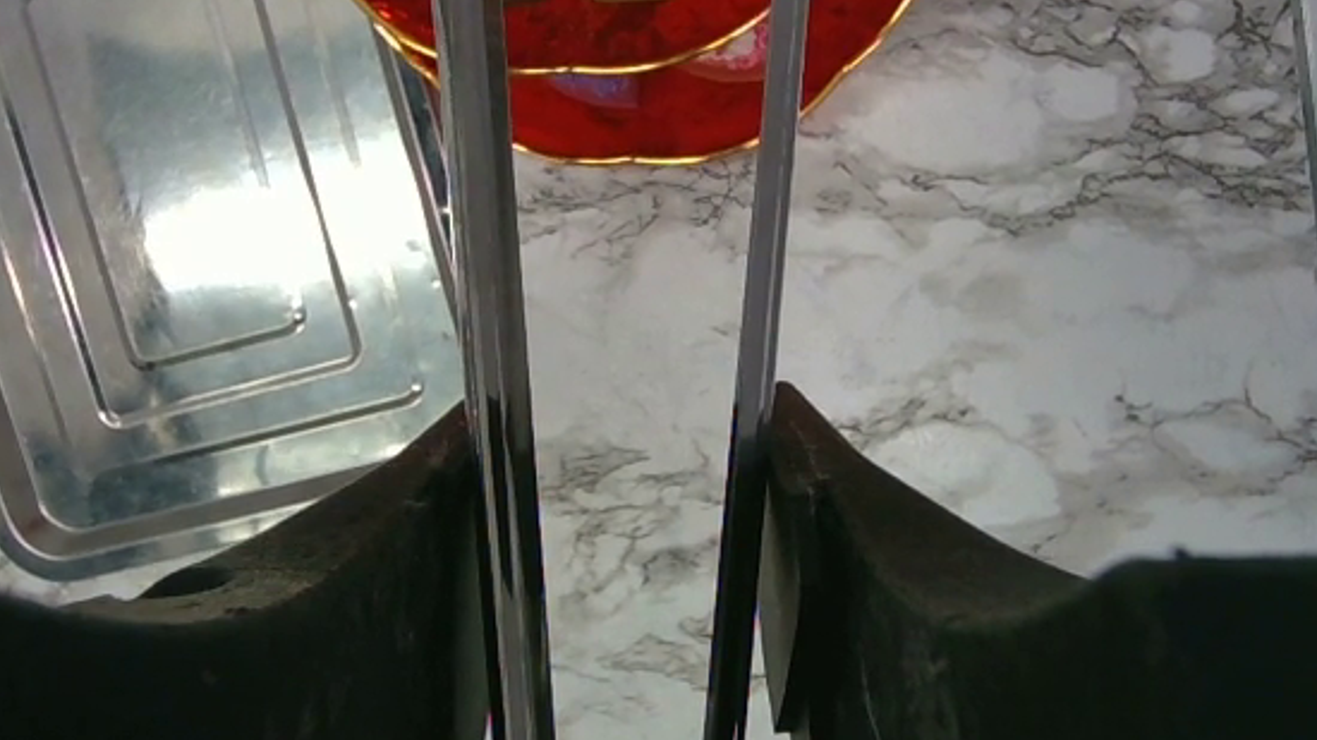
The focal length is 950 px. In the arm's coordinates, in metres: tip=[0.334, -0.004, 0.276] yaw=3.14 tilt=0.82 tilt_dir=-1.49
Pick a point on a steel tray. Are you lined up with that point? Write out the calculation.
Steel tray: at (178, 274)
Going straight down, the gripper lands at: (704, 284)
Offset right in the picture ≈ -0.239 m
Offset up in the picture ≈ 0.005 m
Picture right, in the arm's axes = (cos(yaw), sin(yaw)) = (cos(3.14), sin(3.14)) = (-1.000, 0.002)
Picture up, in the arm's axes = (-sin(yaw), cos(yaw)) = (-0.002, -1.000)
Move = offset right × picture right + offset up × picture up = -0.239 × (-1.000, 0.002) + 0.005 × (-0.002, -1.000) = (0.239, -0.005) m
New position = tip + move = (0.334, -0.004) + (0.239, -0.005) = (0.573, -0.009) m
Distance to move = √(0.239² + (-0.005)²) = 0.239 m
Lined up (within 0.02 m)? 0.239 ≥ 0.02, so no
